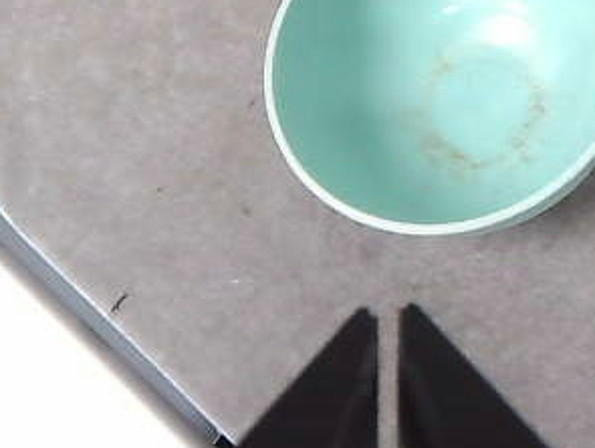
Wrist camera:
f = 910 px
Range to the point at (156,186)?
Close to 14.5 inches.
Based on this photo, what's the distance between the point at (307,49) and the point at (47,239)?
That's roughly 5.7 inches.
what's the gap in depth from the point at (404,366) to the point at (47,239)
That's about 10.9 inches.
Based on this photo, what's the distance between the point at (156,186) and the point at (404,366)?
About 10.7 inches, straight-line.
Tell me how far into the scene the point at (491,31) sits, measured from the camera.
12.5 inches, roughly.
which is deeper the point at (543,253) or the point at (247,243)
the point at (247,243)
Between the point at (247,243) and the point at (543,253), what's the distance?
Straight line: 4.3 inches.
